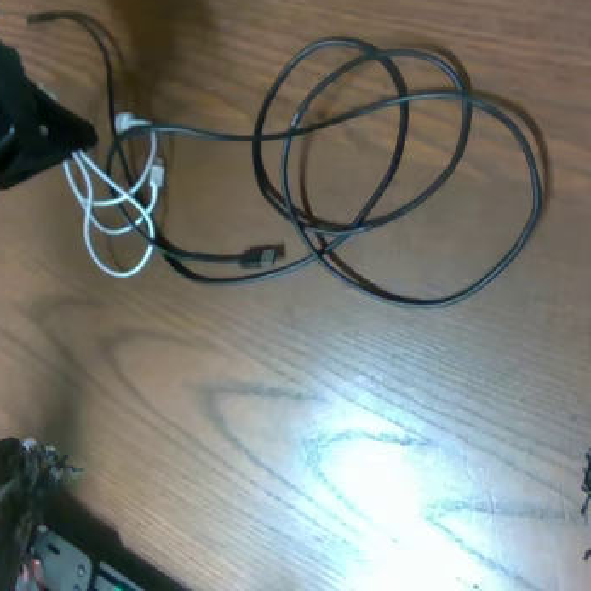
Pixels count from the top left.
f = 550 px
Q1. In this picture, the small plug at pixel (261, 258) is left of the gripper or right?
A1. left

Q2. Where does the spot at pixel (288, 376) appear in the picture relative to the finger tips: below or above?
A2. above

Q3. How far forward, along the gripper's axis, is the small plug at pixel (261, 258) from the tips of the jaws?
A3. ~0.320 m

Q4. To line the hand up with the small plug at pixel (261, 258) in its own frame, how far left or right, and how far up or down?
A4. 0.031 m to the left, then 0.088 m down

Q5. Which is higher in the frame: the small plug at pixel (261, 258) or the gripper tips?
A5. the small plug at pixel (261, 258)

